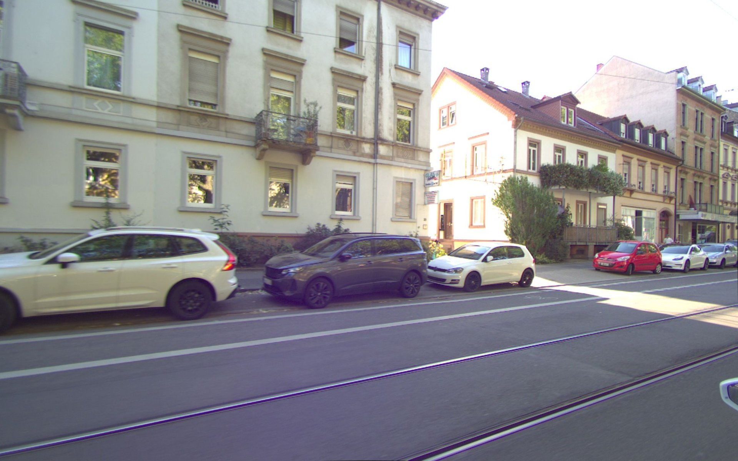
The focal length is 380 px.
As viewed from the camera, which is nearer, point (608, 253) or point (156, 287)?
point (156, 287)

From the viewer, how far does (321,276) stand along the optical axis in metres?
8.78

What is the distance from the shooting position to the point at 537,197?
20570 millimetres

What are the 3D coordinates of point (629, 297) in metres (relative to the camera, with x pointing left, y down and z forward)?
(-6.49, 1.55, 9.52)

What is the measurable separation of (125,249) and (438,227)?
2312 cm

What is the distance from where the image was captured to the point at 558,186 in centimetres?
2356

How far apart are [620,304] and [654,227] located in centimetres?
3045

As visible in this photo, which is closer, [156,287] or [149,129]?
[156,287]

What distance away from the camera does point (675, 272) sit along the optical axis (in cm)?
1730

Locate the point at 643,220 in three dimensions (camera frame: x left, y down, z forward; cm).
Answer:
(-2272, -101, 3164)

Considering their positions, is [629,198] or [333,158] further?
[629,198]

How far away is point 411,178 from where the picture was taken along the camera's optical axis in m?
18.3

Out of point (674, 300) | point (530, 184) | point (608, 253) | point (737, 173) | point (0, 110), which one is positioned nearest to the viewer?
point (674, 300)

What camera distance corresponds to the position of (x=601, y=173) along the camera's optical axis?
975 inches

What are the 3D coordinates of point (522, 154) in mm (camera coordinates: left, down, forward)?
(-9161, -4618, 22951)

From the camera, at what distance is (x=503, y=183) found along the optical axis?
2210 centimetres

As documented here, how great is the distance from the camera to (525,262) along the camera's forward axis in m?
13.1

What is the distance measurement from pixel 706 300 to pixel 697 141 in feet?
126

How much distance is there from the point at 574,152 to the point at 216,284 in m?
25.8

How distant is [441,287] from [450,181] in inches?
629

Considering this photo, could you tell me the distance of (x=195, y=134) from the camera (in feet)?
43.6

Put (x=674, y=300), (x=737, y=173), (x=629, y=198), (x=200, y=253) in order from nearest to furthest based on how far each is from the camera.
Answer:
1. (x=200, y=253)
2. (x=674, y=300)
3. (x=629, y=198)
4. (x=737, y=173)

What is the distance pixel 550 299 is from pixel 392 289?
412 centimetres
